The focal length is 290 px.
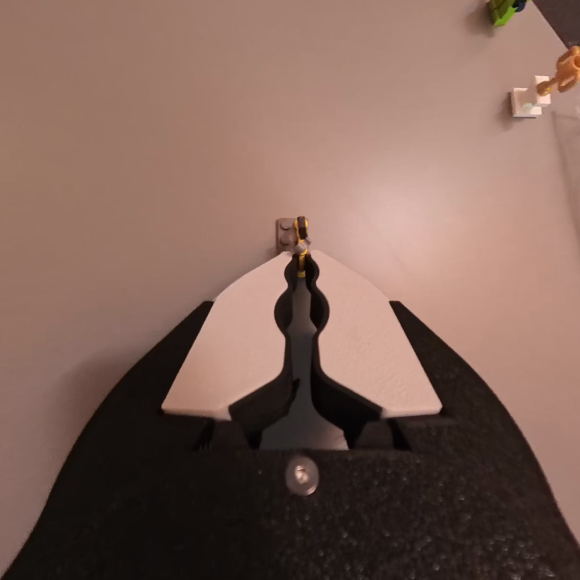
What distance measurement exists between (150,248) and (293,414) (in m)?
0.113

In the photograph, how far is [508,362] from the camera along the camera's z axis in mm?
160

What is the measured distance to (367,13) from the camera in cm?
15.6

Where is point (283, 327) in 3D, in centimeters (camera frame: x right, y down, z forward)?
(-0.3, 1.4, 10.6)

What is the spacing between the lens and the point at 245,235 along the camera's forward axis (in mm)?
153

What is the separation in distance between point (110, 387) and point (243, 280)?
9.7 cm

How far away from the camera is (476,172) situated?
0.159 meters

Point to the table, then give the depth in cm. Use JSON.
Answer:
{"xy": [145, 117], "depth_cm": 15.0}

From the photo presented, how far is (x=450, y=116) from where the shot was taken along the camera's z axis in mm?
158

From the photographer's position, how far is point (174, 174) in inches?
5.94

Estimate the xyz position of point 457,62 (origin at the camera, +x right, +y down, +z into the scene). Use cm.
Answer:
(9.9, -13.6, 15.9)

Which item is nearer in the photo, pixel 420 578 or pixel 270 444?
pixel 420 578

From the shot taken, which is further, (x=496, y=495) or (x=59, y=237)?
(x=59, y=237)

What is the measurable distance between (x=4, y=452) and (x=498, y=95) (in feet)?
1.059

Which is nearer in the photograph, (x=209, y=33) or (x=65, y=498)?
(x=65, y=498)

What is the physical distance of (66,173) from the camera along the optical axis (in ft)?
0.486

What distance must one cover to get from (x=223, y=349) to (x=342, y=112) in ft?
0.481

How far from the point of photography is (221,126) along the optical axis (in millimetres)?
152
